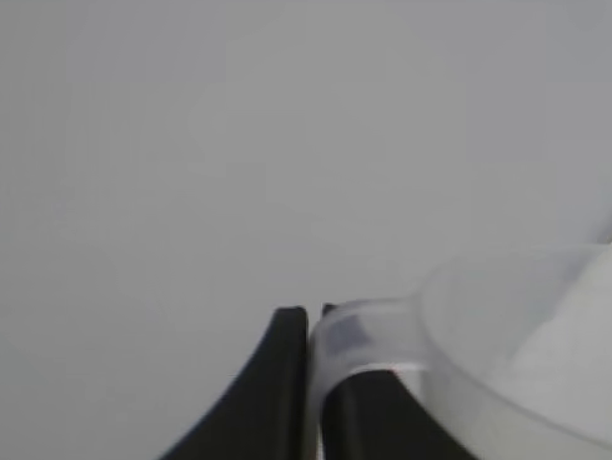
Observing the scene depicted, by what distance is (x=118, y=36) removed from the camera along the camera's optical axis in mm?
472

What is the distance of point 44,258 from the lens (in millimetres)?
462

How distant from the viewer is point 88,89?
1.551ft

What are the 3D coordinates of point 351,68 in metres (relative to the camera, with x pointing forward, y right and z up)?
(0.503, 0.036, 0.127)

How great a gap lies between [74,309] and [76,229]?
5.7 centimetres

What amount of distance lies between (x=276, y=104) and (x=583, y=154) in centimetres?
26.7

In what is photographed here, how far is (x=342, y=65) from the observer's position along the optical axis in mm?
502

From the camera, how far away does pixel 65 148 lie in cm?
46.6

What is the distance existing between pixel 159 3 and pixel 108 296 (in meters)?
0.218

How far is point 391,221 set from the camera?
0.509 metres

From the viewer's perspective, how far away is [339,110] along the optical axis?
50.4cm

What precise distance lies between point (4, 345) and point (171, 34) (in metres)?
0.251

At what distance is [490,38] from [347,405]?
495mm

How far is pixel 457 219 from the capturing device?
0.521 m

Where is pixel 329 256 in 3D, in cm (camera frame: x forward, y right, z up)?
(49.7, 1.8, -2.1)

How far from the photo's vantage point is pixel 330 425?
9.8cm

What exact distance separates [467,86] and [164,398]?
0.337 m

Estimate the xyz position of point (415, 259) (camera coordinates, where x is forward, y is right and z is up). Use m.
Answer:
(0.512, 0.087, -0.023)
